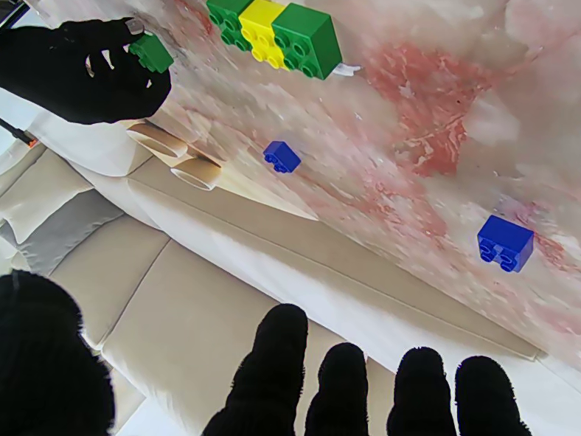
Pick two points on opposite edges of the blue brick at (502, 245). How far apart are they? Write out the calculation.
Real span ≈ 3.0 cm
Edge pixels: (495, 263), (513, 223)
Span in the image = √((513 − 495)² + (263 − 223)²) = 44 px
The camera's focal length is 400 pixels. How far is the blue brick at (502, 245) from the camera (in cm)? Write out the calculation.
Distance from the camera = focal length × real span ÷ span in the image = 400 × 3.0 ÷ 44 = 27.3 cm
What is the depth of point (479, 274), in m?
0.382
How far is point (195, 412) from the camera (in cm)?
58.4
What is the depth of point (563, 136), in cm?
18.8
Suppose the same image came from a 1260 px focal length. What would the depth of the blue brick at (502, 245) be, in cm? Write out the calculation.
Distance from the camera = focal length × real span ÷ span in the image = 1260 × 3.0 ÷ 44 = 85.9 cm
